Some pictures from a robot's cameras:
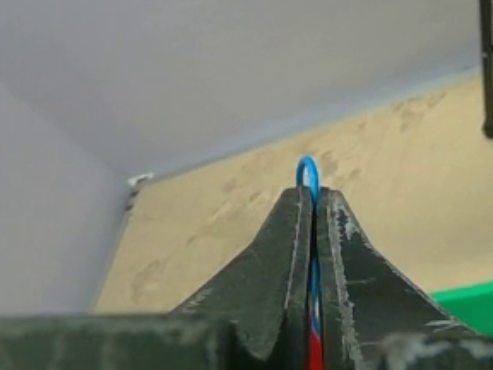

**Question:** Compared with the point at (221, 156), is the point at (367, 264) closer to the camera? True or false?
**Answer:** True.

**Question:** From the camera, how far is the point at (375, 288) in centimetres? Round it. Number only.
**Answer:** 9

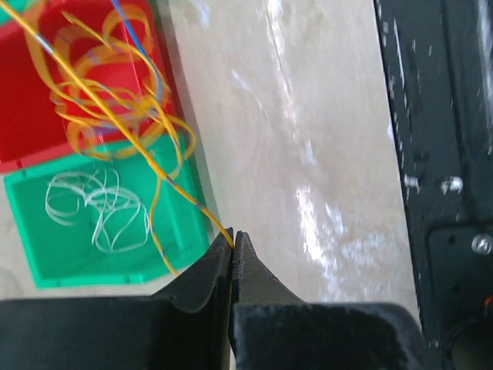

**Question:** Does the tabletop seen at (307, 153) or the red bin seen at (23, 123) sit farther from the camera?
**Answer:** red bin

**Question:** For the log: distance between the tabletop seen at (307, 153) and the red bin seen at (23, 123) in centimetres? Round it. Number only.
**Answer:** 29

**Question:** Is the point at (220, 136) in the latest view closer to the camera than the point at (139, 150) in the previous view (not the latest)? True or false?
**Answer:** True.

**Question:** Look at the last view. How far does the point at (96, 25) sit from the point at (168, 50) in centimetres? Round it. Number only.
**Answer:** 7

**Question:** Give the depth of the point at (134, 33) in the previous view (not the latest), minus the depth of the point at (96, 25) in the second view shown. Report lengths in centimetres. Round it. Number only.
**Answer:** 68

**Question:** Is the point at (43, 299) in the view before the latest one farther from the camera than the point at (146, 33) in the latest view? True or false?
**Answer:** True.

